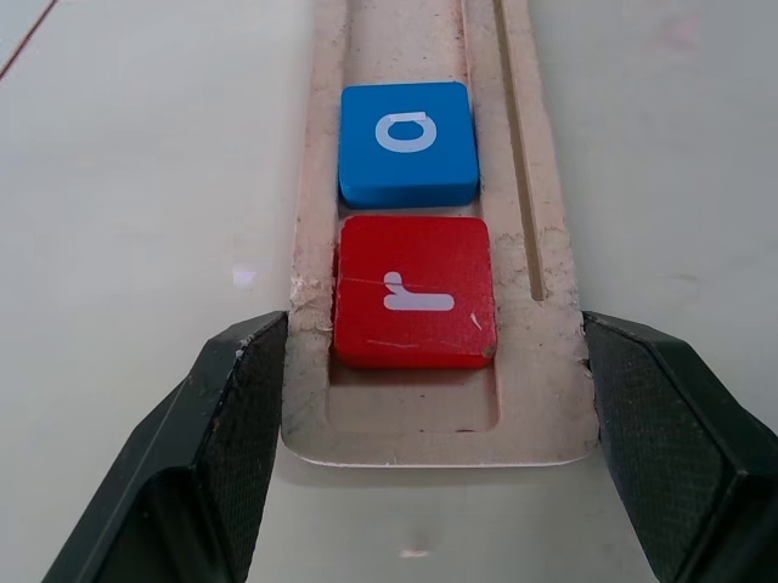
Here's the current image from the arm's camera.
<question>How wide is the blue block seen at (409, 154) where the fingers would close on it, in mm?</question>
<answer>Approximately 31 millimeters.</answer>
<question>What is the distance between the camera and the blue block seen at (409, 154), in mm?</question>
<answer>Depth: 110 millimeters.</answer>
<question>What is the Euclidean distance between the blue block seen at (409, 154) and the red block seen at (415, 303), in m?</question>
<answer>Straight line: 0.037 meters.</answer>
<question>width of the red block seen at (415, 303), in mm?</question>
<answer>Close to 30 millimeters.</answer>
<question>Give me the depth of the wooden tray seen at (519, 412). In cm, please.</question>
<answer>I'd say 9.1 centimeters.</answer>
